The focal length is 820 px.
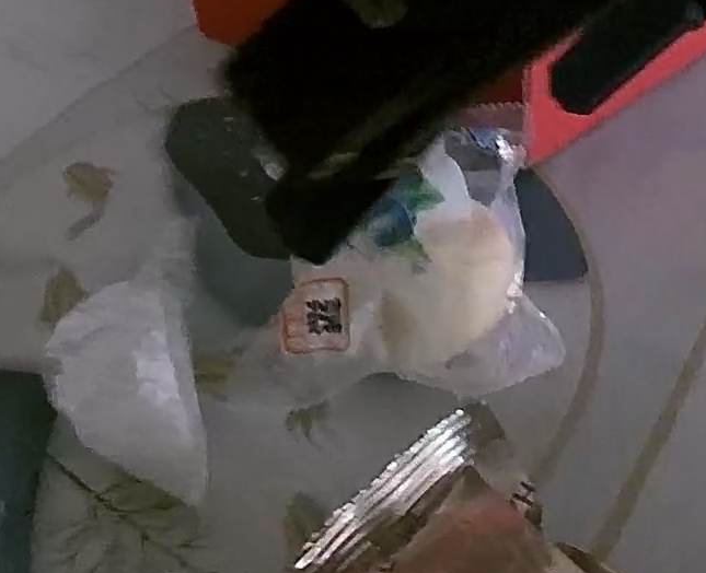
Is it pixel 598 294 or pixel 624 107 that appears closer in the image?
pixel 598 294

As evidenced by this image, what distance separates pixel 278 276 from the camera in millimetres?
267

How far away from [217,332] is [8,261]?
0.101 m

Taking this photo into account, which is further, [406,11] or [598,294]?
[598,294]

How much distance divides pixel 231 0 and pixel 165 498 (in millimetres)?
250

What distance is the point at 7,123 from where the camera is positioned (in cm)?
37.5

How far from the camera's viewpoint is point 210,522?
20.3 cm

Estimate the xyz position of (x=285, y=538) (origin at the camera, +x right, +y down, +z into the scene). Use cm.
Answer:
(-1.8, 6.2, 19.8)

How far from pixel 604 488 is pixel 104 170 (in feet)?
0.761

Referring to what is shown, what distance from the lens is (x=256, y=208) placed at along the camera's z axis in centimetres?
29.6

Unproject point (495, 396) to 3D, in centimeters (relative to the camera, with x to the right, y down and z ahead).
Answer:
(3.9, 3.0, 22.4)

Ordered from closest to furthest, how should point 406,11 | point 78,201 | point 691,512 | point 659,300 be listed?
point 406,11 < point 691,512 < point 659,300 < point 78,201

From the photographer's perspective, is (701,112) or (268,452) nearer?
(268,452)

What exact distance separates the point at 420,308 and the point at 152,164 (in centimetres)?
16.3

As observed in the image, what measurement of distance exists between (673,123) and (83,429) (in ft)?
0.814

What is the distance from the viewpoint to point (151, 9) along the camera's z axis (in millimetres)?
451

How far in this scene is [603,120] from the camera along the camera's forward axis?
314mm

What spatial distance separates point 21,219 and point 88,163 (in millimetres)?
39

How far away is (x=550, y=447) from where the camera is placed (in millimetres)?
211

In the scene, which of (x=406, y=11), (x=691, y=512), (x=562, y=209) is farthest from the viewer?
(x=562, y=209)

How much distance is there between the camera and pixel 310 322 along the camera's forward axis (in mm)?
220

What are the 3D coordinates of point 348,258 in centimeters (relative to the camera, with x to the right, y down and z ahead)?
(-0.1, -0.7, 21.7)

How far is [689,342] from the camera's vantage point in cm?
23.3
